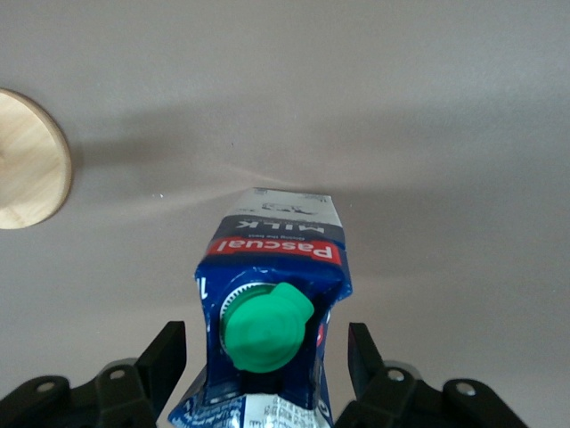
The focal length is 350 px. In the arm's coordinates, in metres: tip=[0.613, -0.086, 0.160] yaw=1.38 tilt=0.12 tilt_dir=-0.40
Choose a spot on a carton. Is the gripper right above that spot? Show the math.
Carton: pixel (277, 268)
Where the gripper would land: (266, 348)
Error right in the image ≈ 0.009 m
Error up in the image ≈ 0.051 m
Image right, in the arm's axes = (cos(yaw), sin(yaw)) = (cos(1.38), sin(1.38)) = (0.190, 0.982)
Image up, in the arm's axes = (-sin(yaw), cos(yaw)) = (-0.982, 0.190)
Move = error right * image right + error up * image up = 0.009 * (0.190, 0.982) + 0.051 * (-0.982, 0.190) = (-0.048, 0.019) m
New position = tip + move = (0.613, -0.086) + (-0.048, 0.019) = (0.565, -0.067) m
Distance to move = sqrt((-0.048)^2 + 0.019^2) = 0.052 m
Lined up (within 0.02 m)? 0.052 >= 0.02, so no
